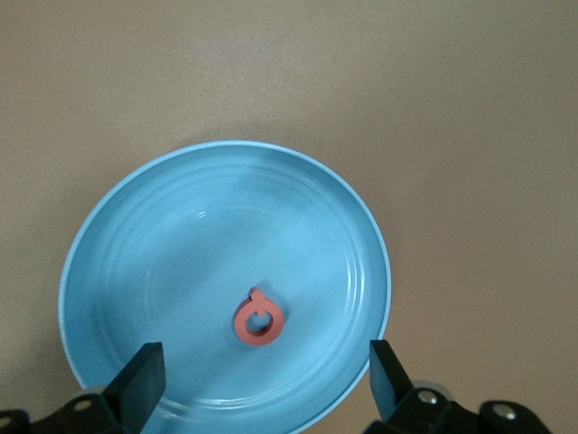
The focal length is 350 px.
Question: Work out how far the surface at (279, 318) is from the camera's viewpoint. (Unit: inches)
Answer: Approximately 9.1 in.

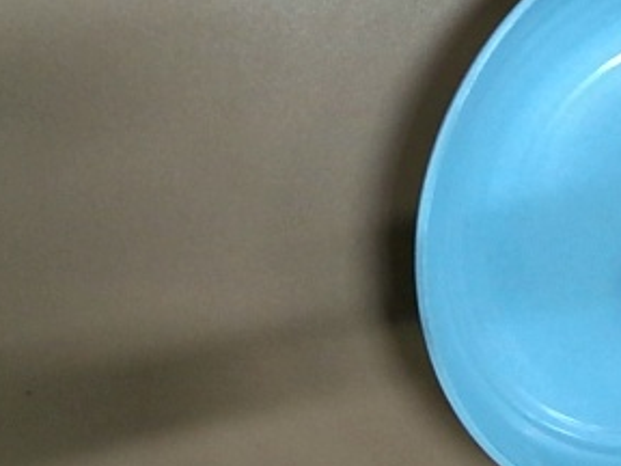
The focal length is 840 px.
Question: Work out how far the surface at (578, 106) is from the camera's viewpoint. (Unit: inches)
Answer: Approximately 10.0 in.

